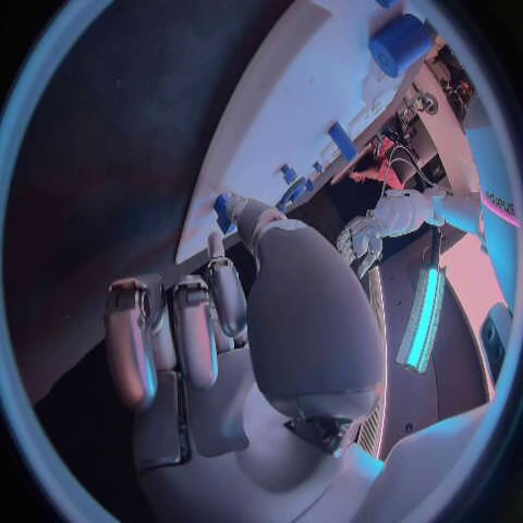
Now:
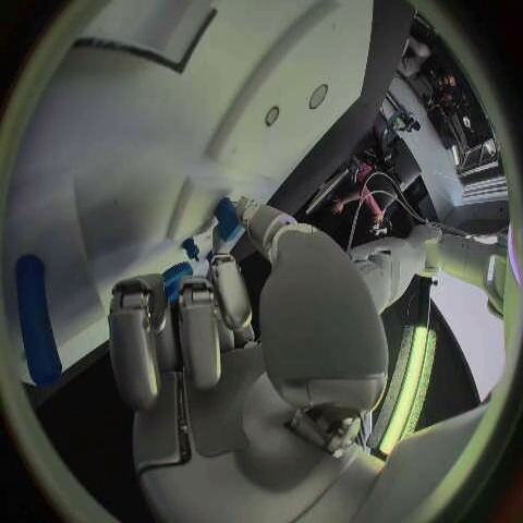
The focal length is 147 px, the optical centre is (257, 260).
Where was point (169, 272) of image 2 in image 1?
[302, 179]
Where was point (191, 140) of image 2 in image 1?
[351, 119]
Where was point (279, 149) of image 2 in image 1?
[359, 128]
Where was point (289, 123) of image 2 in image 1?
[367, 118]
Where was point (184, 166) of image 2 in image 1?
[345, 126]
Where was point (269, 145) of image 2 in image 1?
[359, 126]
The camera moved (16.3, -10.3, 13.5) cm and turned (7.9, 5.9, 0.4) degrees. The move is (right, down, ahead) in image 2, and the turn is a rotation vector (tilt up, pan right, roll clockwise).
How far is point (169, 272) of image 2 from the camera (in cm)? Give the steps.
In image 1: (302, 179)
Lens distortion: too large to triangulate
Depth ≈ 15.6 cm
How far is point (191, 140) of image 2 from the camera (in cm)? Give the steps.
In image 1: (351, 119)
Lens distortion: too large to triangulate
Depth ≈ 6.3 cm
